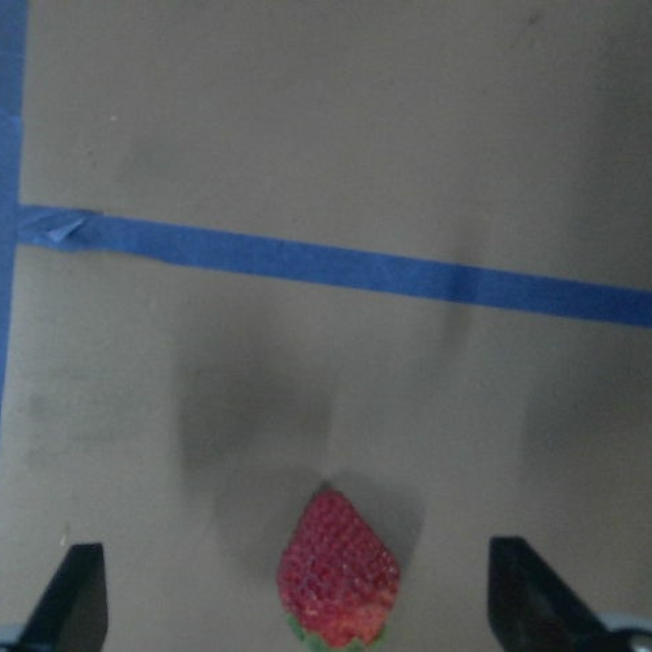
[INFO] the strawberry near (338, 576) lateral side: Right.
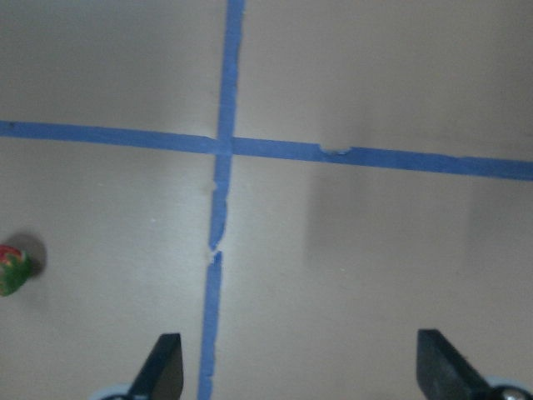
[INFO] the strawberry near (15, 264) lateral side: Left.
